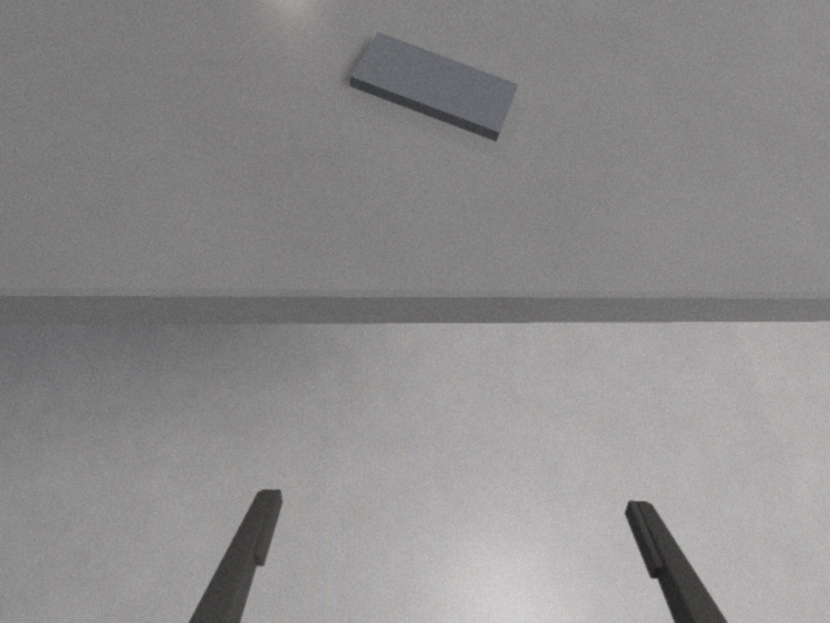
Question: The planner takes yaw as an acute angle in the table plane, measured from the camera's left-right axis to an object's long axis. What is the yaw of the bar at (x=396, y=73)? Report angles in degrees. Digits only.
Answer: 20

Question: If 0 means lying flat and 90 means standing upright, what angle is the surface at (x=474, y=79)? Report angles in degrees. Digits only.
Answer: 0

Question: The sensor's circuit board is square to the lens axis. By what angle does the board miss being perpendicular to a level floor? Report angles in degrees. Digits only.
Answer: 63

